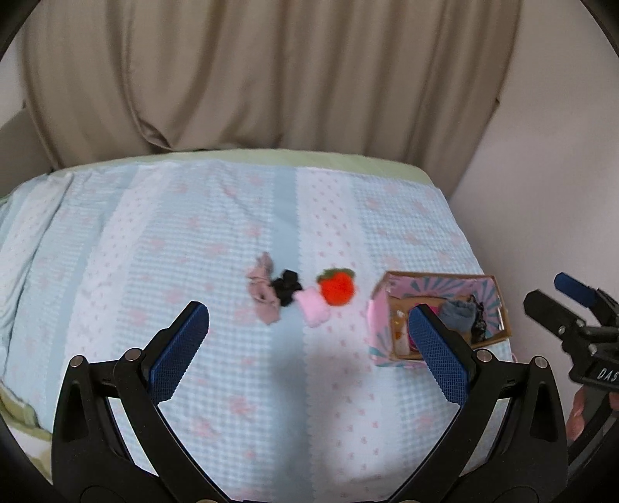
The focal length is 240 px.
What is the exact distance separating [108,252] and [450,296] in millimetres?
902

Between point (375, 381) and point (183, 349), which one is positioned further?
point (375, 381)

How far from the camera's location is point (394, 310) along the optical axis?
461 mm

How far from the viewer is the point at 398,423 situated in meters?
0.33

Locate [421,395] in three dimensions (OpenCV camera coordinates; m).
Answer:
(0.230, 0.316, 0.370)

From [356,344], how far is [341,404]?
12.8cm

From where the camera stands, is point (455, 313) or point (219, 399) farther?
point (455, 313)

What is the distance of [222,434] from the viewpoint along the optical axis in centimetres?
29.4

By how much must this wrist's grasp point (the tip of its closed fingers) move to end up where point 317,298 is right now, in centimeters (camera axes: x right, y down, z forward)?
(1.8, 8.1, 33.1)

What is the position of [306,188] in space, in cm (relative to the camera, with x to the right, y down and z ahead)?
(-0.4, -15.2, 70.2)

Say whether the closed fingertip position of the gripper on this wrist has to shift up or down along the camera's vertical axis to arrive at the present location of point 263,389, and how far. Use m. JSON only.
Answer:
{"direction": "down", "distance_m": 0.238}

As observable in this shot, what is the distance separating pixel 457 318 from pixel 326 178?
550mm

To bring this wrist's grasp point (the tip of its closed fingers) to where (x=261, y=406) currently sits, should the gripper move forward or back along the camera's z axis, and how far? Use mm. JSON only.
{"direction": "forward", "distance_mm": 215}

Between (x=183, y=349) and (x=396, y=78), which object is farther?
(x=396, y=78)

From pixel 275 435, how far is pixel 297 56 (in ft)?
3.23

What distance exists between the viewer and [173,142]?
29.20 inches

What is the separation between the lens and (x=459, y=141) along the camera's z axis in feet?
2.40

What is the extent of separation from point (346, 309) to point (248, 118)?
2.269ft

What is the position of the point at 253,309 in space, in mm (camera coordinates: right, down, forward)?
(-113, 143, 468)

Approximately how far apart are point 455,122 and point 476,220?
1.280 feet

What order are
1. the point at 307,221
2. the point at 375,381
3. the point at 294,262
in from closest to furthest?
the point at 375,381 → the point at 294,262 → the point at 307,221

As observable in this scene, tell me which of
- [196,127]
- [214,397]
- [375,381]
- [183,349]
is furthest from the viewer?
[196,127]

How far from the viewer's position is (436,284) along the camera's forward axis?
0.47m

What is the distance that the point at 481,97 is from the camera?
57.1cm

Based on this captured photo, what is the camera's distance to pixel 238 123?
29.36 inches

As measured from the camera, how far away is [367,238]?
0.61 metres

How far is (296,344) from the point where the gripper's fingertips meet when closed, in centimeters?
34.8
